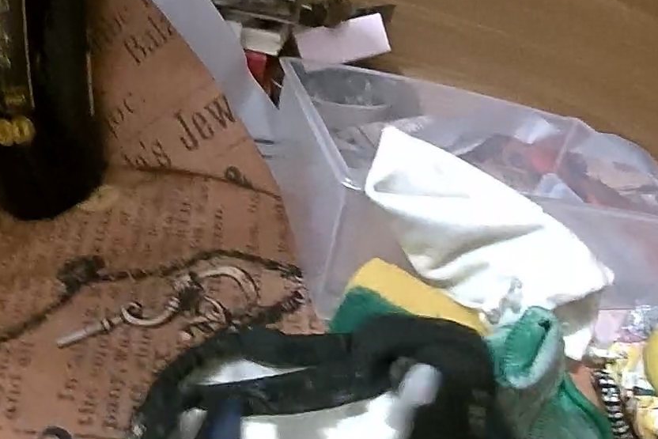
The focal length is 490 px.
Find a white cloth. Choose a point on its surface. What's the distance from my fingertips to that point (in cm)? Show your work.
Where the fingertips would meet: at (352, 404), depth ≈ 13.1 cm
White cloth: at (470, 236), depth ≈ 16.7 cm
Forward = object depth - fingertip depth = 16.7 - 13.1 = 3.6 cm
Right of the fingertips ≈ 4.1 cm
Down from the fingertips ≈ -5.0 cm
Distance = √(forward² + right² + down²) = √(3.6² + 4.1² + (-5.0)²) = 7.4 cm
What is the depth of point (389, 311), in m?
0.173
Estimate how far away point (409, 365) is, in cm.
12.3
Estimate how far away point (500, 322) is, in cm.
17.1
